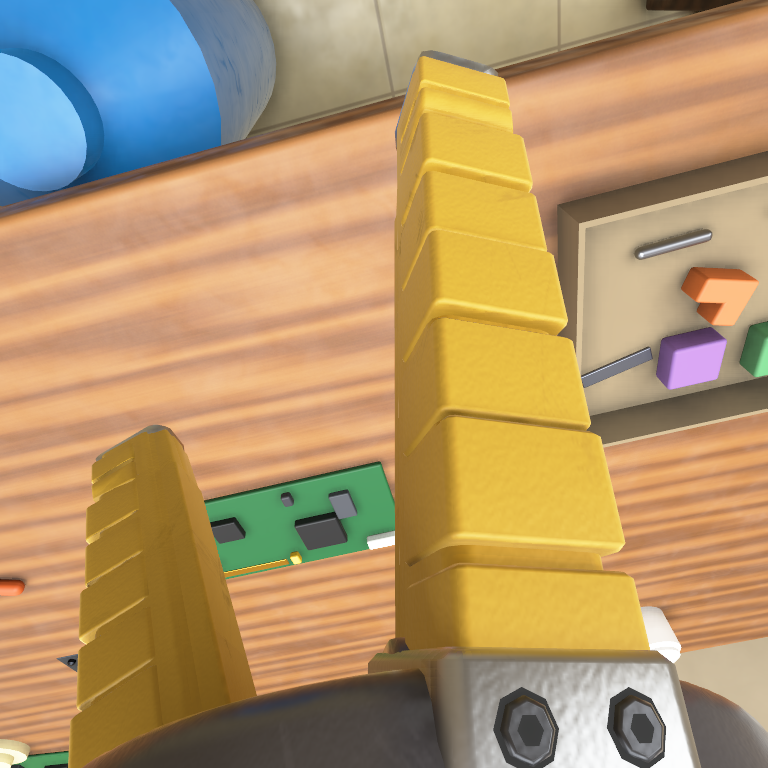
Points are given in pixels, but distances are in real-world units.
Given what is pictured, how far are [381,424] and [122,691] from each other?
1.510ft

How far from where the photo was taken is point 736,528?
728 millimetres

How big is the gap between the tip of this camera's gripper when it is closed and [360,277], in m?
0.303

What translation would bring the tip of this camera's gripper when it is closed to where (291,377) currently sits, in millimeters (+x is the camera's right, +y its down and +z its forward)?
(-88, -4, 348)

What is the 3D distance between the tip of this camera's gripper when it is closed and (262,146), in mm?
296

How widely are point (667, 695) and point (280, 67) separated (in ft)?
3.849

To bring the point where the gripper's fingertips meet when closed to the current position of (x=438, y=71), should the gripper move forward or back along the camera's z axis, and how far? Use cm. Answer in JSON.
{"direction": "back", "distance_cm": 5.9}

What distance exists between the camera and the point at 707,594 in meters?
0.848

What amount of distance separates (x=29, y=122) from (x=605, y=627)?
0.514m

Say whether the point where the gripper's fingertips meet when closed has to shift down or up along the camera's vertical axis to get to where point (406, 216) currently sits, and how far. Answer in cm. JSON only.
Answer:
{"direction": "up", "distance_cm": 2.4}

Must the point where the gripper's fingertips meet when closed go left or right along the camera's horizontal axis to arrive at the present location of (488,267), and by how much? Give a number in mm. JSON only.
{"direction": "right", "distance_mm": 17}

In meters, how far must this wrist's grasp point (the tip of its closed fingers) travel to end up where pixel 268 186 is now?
0.292

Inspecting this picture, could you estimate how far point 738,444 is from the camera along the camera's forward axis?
611mm

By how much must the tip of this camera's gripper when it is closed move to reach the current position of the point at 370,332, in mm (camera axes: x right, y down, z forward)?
(-8, -47, 324)

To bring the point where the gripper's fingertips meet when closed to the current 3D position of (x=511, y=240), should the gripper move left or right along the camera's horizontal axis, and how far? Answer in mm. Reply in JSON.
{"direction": "right", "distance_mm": 22}

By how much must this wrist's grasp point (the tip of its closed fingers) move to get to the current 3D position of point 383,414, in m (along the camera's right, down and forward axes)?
(0.004, 0.035, 0.389)

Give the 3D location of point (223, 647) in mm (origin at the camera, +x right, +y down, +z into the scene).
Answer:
(-28, 46, 86)

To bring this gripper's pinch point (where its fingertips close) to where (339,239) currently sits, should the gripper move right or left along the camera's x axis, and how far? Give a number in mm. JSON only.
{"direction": "left", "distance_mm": 32}

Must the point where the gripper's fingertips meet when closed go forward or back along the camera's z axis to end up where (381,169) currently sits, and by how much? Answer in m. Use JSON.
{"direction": "forward", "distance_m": 0.235}

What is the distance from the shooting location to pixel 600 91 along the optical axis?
356 mm
